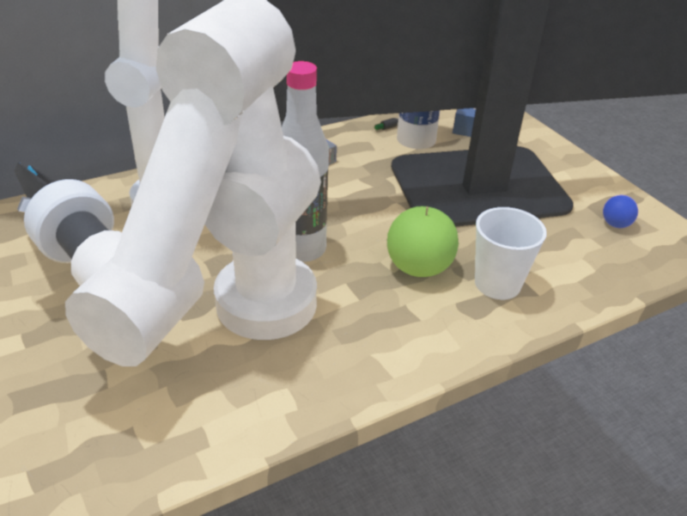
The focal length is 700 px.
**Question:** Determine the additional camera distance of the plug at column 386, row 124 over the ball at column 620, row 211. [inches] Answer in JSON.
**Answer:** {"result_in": 7.7}

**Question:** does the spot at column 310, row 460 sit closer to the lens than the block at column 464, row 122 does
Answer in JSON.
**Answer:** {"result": true}

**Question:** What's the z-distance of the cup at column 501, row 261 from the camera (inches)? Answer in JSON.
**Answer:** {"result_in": 29.4}

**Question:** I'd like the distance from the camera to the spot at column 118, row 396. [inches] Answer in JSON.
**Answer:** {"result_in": 26.2}

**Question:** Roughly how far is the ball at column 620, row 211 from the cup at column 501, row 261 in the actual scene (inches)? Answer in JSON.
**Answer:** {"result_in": 9.1}

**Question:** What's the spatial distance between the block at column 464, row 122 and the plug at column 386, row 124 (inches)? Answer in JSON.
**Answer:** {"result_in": 4.6}

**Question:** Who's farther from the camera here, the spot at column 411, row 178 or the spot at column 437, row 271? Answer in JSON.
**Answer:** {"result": "spot at column 411, row 178"}

